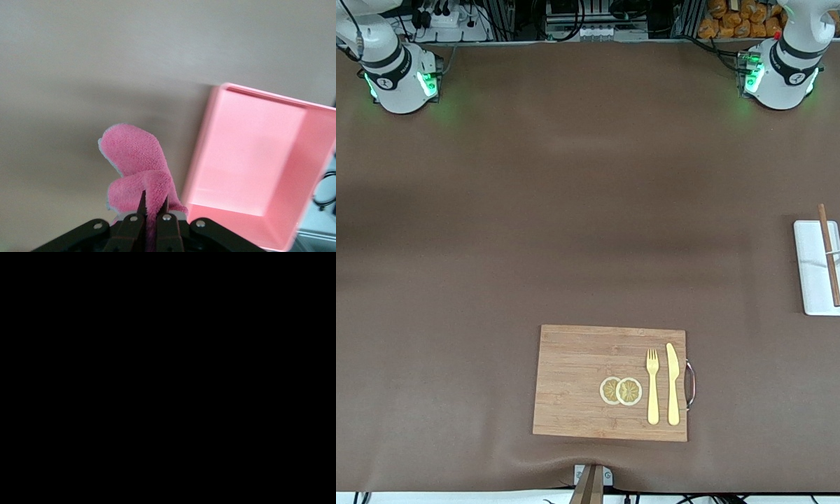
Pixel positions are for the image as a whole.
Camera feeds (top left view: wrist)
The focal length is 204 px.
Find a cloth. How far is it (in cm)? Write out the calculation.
Location: (138, 176)
Endpoints: (108, 194), (168, 169)
Span in pixels = sqrt((168 - 108)^2 + (194 - 169)^2) = 65 px
Real span ≈ 5.5 cm
Depth = focal length * real span / span in pixels = 204 * 5.5 / 65 = 17.3 cm
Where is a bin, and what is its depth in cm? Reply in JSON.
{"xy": [246, 157], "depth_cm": 49.0}
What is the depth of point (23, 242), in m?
0.540
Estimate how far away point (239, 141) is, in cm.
48.0
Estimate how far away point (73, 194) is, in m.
0.506
